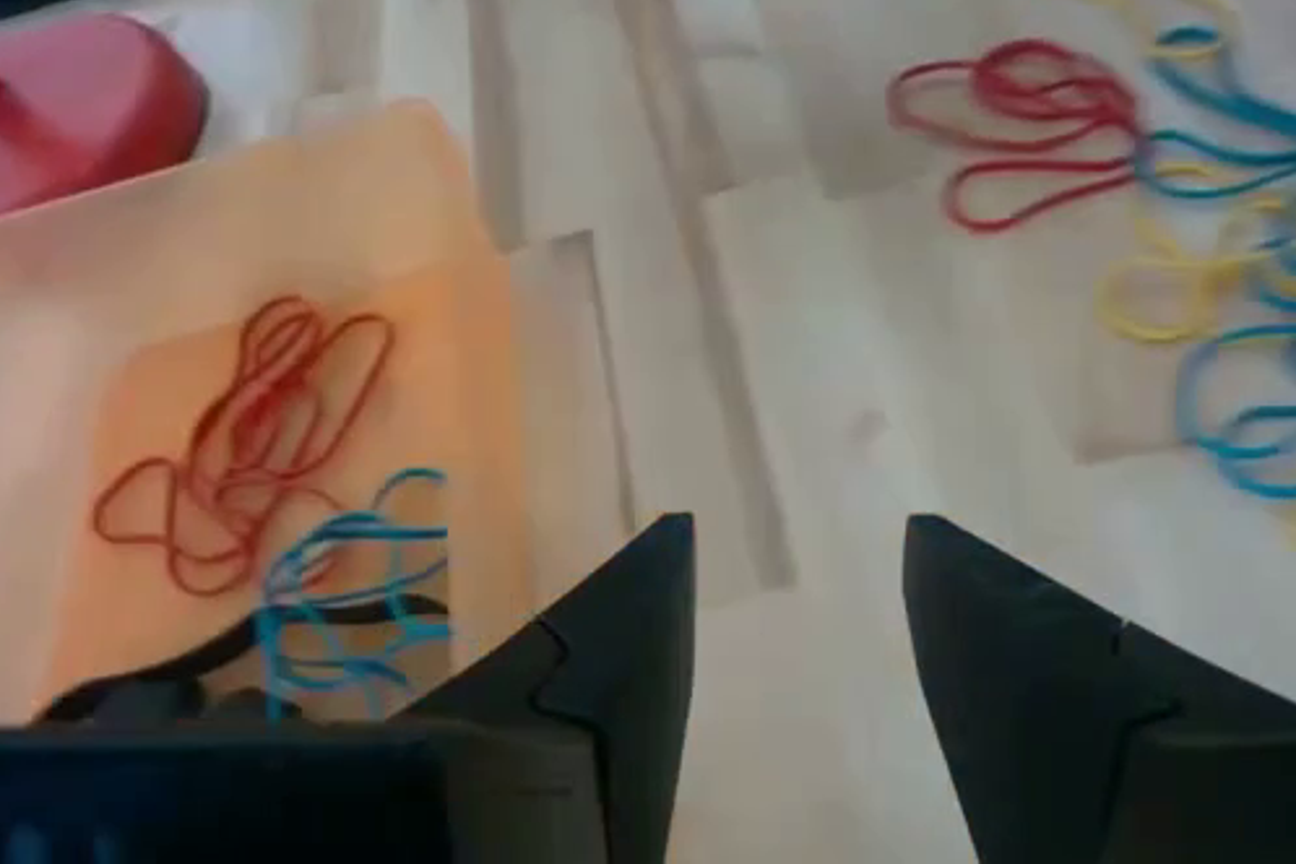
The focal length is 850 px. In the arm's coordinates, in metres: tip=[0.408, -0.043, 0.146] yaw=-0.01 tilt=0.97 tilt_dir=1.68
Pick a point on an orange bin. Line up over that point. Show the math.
Orange bin: pixel (61, 352)
Spot straight below the gripper: (854, 764)
Offset right in the picture ≈ -0.286 m
Offset up in the picture ≈ 0.149 m
Picture right, in the arm's axes = (cos(yaw), sin(yaw)) = (cos(-0.01), sin(-0.01)) = (1.000, -0.010)
Picture up, in the arm's axes = (-sin(yaw), cos(yaw)) = (0.010, 1.000)
Move = offset right * picture right + offset up * picture up = -0.286 * (1.000, -0.010) + 0.149 * (0.010, 1.000) = (-0.285, 0.152) m
New position = tip + move = (0.408, -0.043) + (-0.285, 0.152) = (0.123, 0.109) m
Distance to move = sqrt((-0.285)^2 + 0.152^2) = 0.323 m
Already lined up (within 0.02 m)? 0.323 >= 0.02, so no
